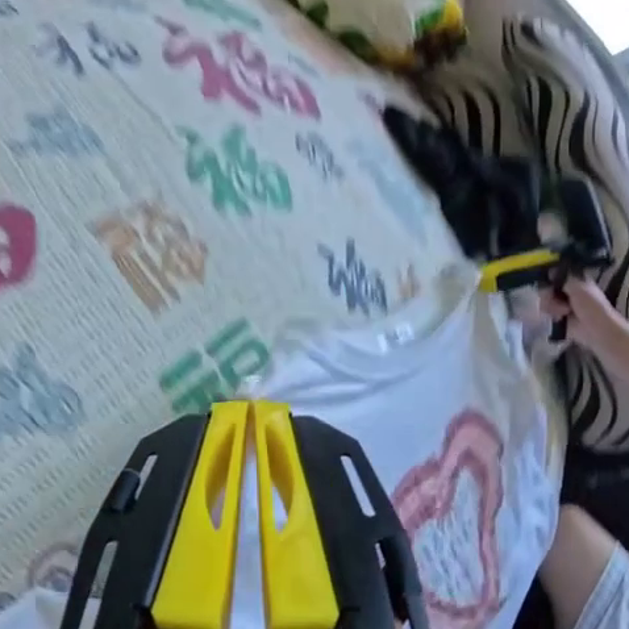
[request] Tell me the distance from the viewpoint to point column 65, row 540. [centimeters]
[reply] 13.9 centimeters
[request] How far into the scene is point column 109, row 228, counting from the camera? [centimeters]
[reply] 23.0 centimeters
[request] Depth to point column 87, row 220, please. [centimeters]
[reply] 22.2 centimeters
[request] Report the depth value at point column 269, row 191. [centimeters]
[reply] 33.9 centimeters
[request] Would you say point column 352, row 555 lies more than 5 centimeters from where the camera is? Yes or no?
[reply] Yes
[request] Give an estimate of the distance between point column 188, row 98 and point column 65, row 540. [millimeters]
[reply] 392 millimeters
